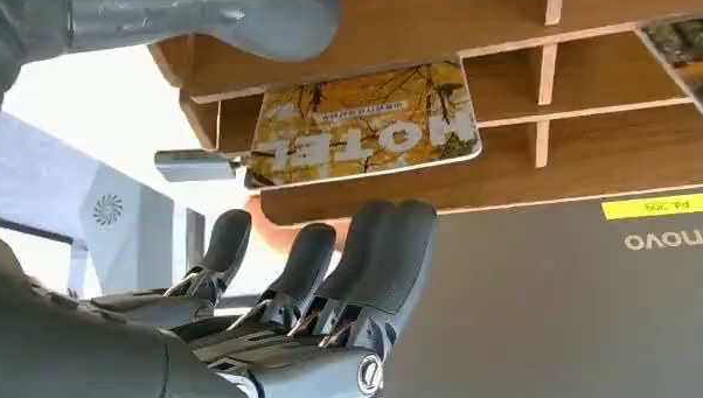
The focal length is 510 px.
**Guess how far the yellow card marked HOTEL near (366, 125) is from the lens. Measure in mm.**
Depth: 121 mm.

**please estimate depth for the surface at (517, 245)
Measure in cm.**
It's about 32.3 cm away.

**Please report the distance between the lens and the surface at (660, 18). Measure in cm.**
The depth is 12.0 cm.

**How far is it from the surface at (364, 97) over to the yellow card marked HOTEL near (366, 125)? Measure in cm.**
1.2 cm or so.

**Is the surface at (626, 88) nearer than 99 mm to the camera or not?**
No

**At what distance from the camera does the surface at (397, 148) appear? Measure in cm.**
Roughly 11.3 cm.

